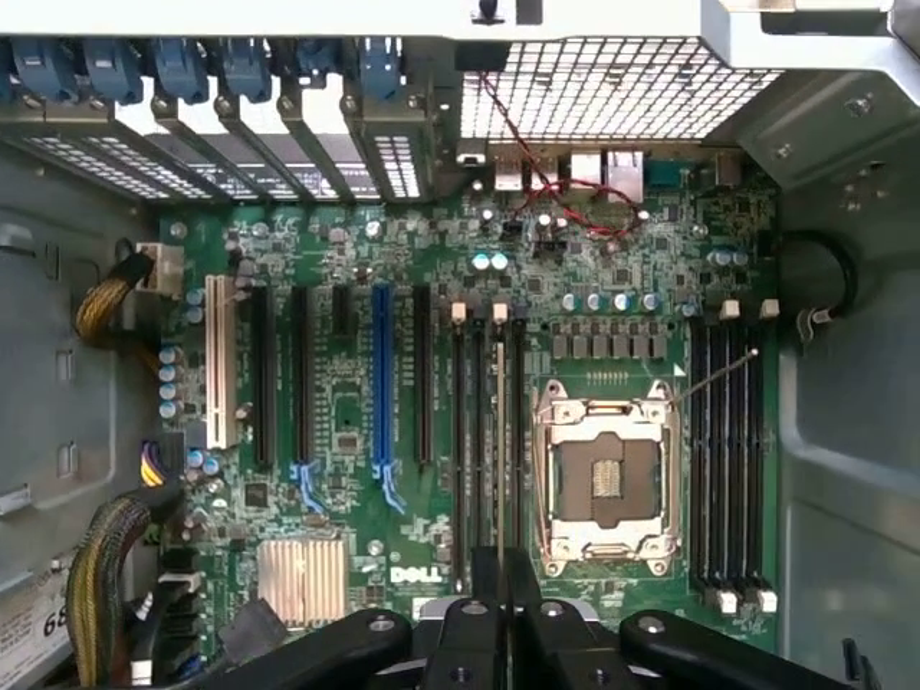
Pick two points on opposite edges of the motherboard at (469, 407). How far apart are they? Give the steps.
Physical size ~ 32.0 cm
Edges: (160, 410), (775, 405)
Size in pixels = sqrt((775 - 160)**2 + (410 - 405)**2) = 615 px
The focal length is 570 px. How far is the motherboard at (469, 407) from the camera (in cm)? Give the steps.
Distance = focal length * physical size / size in pixels = 570 * 32.0 / 615 = 29.7 cm
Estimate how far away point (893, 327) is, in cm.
22.4
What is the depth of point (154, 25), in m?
0.141
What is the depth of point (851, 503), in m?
0.248
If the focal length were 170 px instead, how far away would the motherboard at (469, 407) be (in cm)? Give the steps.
Distance = focal length * physical size / size in pixels = 170 * 32.0 / 615 = 8.8 cm
